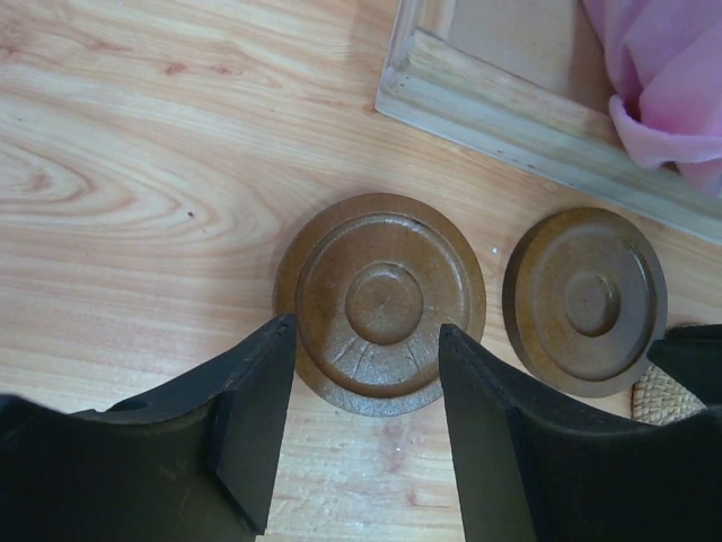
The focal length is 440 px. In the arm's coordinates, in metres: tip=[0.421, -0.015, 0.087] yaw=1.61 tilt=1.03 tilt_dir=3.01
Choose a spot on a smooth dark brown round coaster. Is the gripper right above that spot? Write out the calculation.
Smooth dark brown round coaster: pixel (379, 271)
Going straight down, the gripper lands at: (329, 329)
Error right in the picture ≈ 0.024 m
Error up in the picture ≈ 0.029 m
Picture right, in the arm's axes = (cos(yaw), sin(yaw)) = (cos(1.61), sin(1.61)) = (-0.039, 0.999)
Picture up, in the arm's axes = (-sin(yaw), cos(yaw)) = (-0.999, -0.039)
Move = error right · picture right + error up · picture up = 0.024 · (-0.039, 0.999) + 0.029 · (-0.999, -0.039) = (-0.030, 0.023) m
New position = tip + move = (0.421, -0.015) + (-0.030, 0.023) = (0.391, 0.008) m
Distance to move = √((-0.030)² + 0.023²) = 0.038 m
Lined up (within 0.02 m)? 0.038 ≥ 0.02, so no
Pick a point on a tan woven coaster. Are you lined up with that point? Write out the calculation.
Tan woven coaster: pixel (662, 401)
Going straight down, the gripper lands at: (329, 329)
Error right in the picture ≈ 0.212 m
Error up in the picture ≈ -0.039 m
Picture right, in the arm's axes = (cos(yaw), sin(yaw)) = (cos(1.61), sin(1.61)) = (-0.039, 0.999)
Picture up, in the arm's axes = (-sin(yaw), cos(yaw)) = (-0.999, -0.039)
Move = error right · picture right + error up · picture up = 0.212 · (-0.039, 0.999) + (-0.039) · (-0.999, -0.039) = (0.031, 0.213) m
New position = tip + move = (0.421, -0.015) + (0.031, 0.213) = (0.452, 0.198) m
Distance to move = √(0.031² + 0.213²) = 0.215 m
Lined up (within 0.02 m)? 0.215 ≥ 0.02, so no
